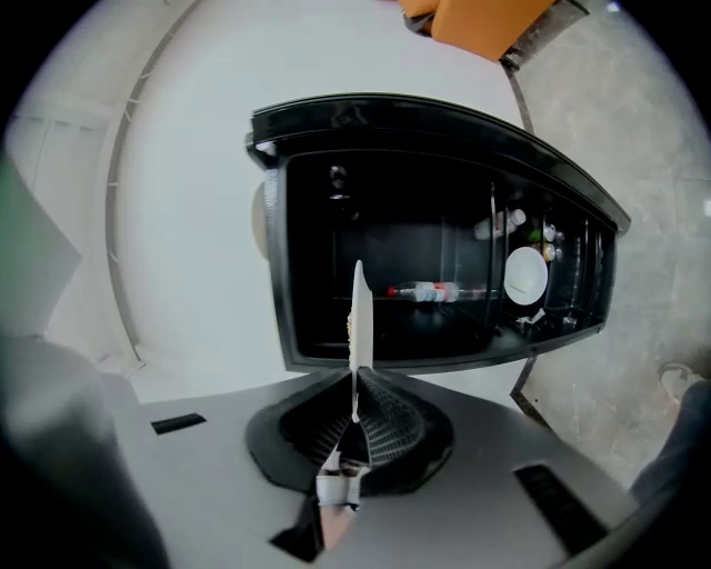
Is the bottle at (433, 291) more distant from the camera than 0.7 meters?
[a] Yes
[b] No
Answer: [b]
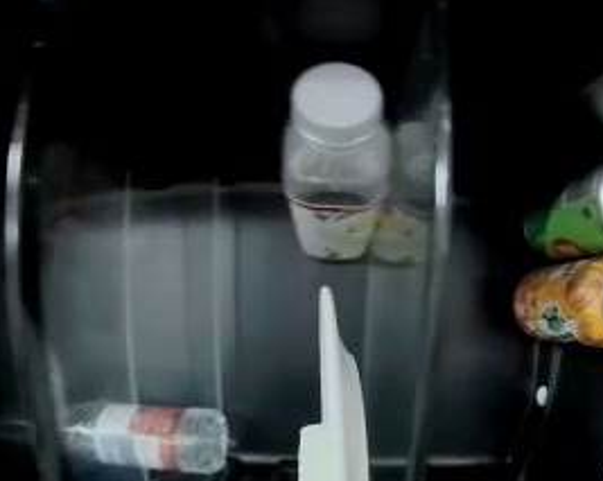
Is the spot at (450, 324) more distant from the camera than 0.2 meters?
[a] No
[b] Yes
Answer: [b]
